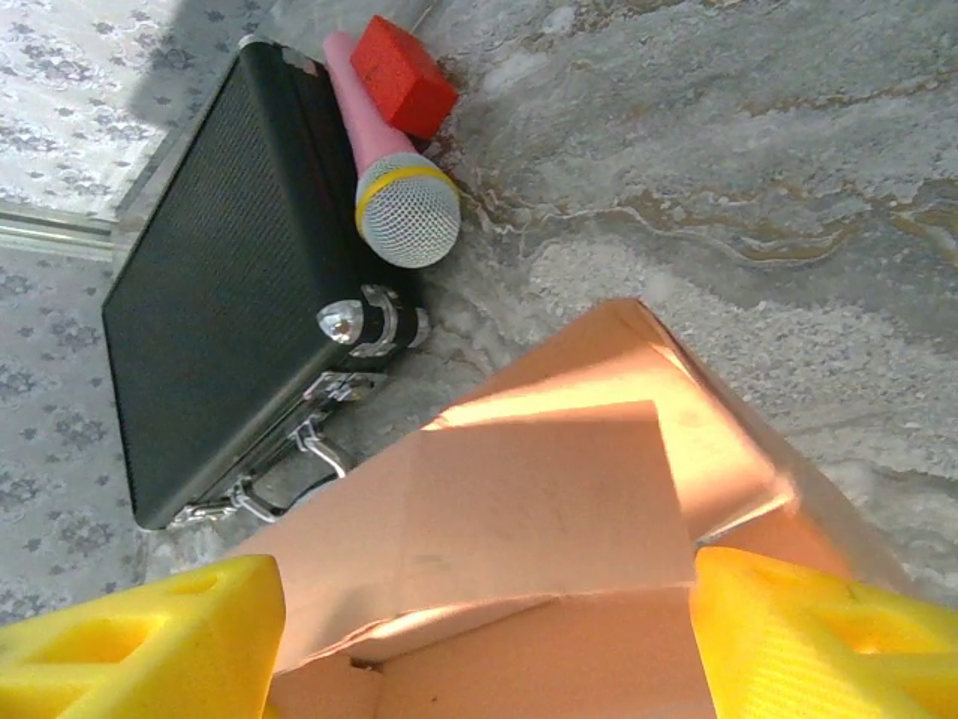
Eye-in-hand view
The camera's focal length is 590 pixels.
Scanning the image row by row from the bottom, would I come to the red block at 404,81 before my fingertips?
no
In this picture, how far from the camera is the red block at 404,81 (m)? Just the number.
0.293
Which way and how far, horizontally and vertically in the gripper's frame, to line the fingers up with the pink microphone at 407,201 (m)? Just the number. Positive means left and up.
(+0.034, +0.023)
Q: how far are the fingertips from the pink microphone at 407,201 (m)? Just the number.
0.208
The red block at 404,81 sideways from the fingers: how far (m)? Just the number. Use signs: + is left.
+0.038
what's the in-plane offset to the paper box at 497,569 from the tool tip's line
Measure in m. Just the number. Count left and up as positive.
(-0.002, +0.003)
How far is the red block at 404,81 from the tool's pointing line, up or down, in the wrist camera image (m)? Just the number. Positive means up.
+0.074
